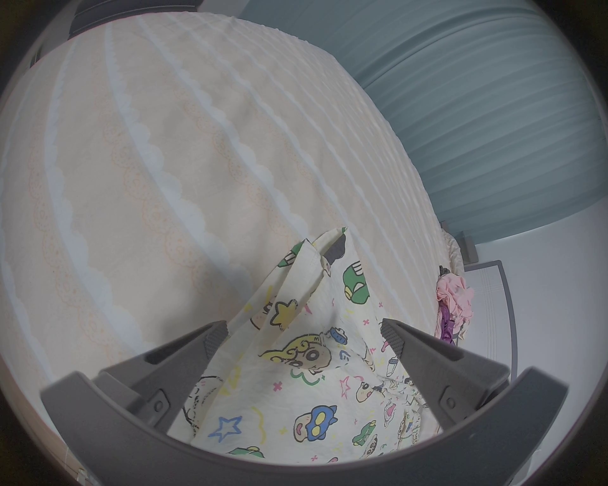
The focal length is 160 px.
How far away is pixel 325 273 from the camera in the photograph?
0.430ft

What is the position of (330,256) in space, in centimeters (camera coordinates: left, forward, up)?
(-2.7, 15.5, -1.3)

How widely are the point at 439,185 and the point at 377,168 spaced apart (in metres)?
1.23

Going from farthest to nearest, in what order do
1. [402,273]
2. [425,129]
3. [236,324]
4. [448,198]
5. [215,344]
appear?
[448,198] → [425,129] → [402,273] → [236,324] → [215,344]

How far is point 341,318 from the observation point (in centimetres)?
14.5

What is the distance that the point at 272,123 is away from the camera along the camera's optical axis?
17.5cm

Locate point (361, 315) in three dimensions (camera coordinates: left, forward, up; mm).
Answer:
(-68, 173, -84)

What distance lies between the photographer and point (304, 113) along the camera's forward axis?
22.8cm

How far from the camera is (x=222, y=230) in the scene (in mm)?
115

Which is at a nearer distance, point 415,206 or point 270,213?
point 270,213

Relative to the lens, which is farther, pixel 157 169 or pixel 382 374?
pixel 382 374

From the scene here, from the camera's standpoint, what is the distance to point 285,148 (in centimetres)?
17.8

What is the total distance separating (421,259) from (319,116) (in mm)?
463

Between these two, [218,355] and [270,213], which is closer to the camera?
[218,355]

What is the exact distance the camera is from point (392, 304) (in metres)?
0.25

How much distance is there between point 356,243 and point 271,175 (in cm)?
13.9

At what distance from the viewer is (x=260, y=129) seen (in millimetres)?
161

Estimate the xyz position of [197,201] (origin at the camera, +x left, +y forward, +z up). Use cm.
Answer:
(7.7, 10.7, 3.0)

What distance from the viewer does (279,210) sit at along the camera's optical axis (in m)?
0.15

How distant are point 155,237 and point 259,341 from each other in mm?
96

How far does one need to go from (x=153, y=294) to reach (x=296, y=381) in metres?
0.12

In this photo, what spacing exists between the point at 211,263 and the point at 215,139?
0.365ft

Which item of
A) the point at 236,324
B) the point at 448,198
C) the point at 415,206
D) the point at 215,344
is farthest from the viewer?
the point at 448,198
